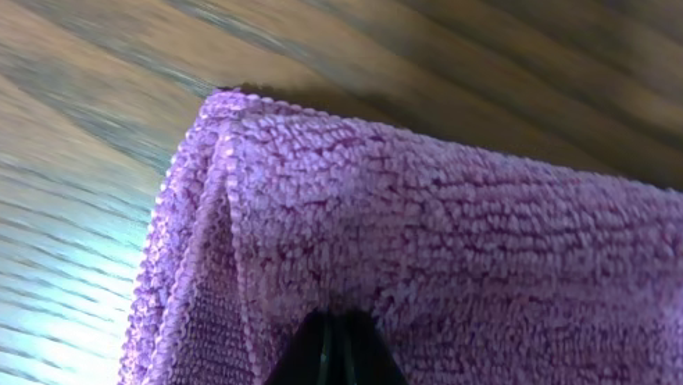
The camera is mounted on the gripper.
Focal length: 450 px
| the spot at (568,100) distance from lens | 10.2 centimetres |
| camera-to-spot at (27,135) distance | 9.0 centimetres |
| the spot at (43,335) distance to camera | 9.4 centimetres |
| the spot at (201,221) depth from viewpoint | 8.8 centimetres |
